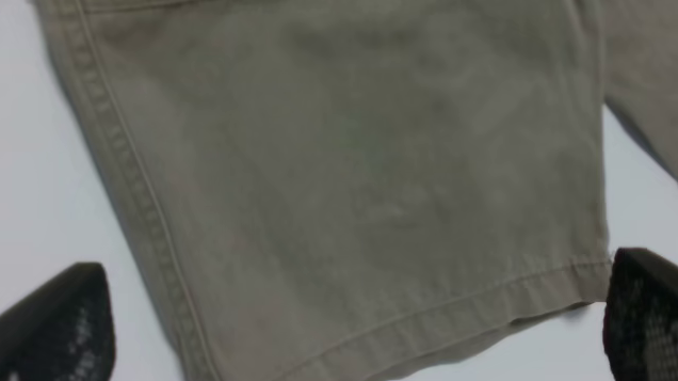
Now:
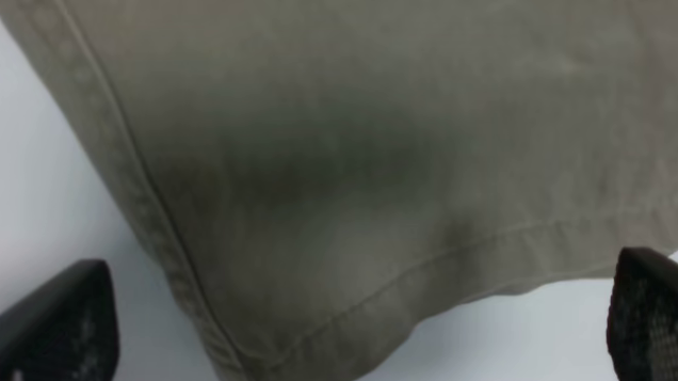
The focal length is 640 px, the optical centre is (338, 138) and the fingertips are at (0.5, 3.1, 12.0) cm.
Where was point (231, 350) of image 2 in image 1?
[218, 379]
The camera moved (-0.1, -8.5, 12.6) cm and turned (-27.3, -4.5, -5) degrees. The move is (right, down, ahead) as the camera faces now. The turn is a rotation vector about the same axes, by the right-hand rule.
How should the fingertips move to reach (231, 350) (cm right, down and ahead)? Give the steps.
In image 1: (218, 379)
Lens distortion: small
Without the rotation = (218, 379) rotated by (27.3, 4.5, 5) degrees = (269, 54)
Parallax in y = 54 - 350 = -296 px
Pixels from centre = 54 - 138 = -84 px
Depth = (focal length × move down - pixels from centre × move ahead) / parallax = (640 × (-8.5) - (-84) × 12.6) / (-296) = (-5440 - (-1058.4)) / (-296) = -4381.6 / (-296) = 14.8 cm
Right of the camera = (x - centre x) × depth / focal length = (231 - 338) × 14.8 / 640 = -2.5 cm
Down from the camera = (y - centre y) × depth / focal length = (350 - 138) × 14.8 / 640 = 4.9 cm
Offset = (right, down, depth) - fingertips = (-2.5, 4.9, 14.8) - (0.5, 3.1, 12.0) = (-3.0, 1.8, 2.8) cm
If I closed now, would that point be between the fingertips? no
